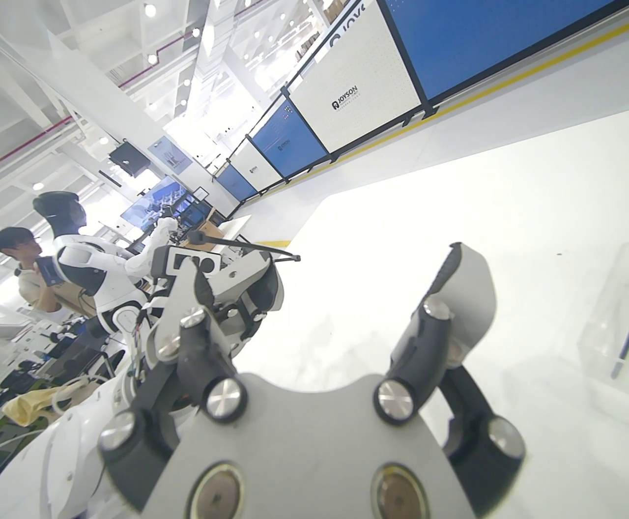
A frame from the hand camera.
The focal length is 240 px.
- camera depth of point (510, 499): 14 centimeters
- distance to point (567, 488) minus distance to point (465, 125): -148 centimeters
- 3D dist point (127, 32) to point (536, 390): 680 centimeters
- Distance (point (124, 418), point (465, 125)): 214 centimeters
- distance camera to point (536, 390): 17 centimeters
